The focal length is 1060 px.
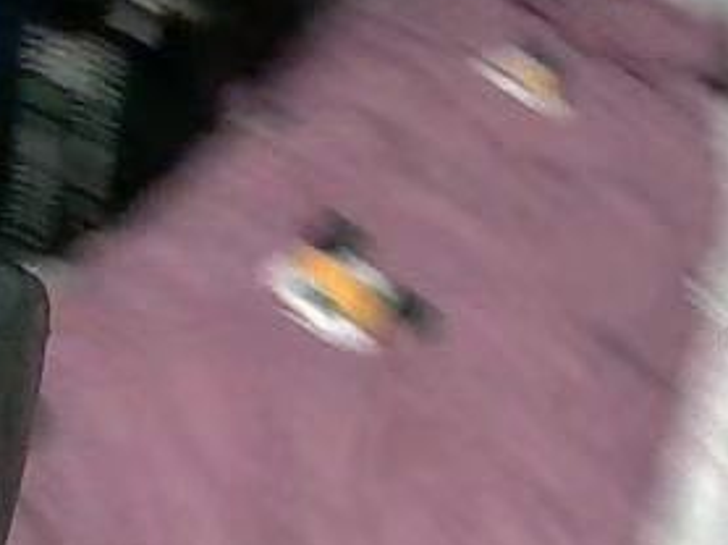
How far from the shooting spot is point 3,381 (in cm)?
8.4

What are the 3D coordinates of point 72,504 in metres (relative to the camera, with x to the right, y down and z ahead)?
(-0.156, 0.124, 0.556)

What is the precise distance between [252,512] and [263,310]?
0.630 ft

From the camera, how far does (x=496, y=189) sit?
0.953 metres

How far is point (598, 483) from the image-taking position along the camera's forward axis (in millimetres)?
666

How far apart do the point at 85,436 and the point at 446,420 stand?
8.98 inches

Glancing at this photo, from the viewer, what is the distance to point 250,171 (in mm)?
906

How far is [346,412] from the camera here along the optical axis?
2.216 ft

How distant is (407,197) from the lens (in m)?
0.917

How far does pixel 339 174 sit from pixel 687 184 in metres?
0.350

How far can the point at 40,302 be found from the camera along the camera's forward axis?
9.5 cm

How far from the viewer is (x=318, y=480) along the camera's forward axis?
623mm

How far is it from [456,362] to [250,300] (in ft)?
0.506

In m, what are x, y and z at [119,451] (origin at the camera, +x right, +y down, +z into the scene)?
(-0.142, 0.104, 0.604)

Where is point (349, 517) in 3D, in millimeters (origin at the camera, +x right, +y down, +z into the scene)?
(-10, 140, 605)

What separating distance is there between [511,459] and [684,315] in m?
0.269

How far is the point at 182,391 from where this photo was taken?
0.661 metres

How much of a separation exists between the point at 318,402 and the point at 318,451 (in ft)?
0.150
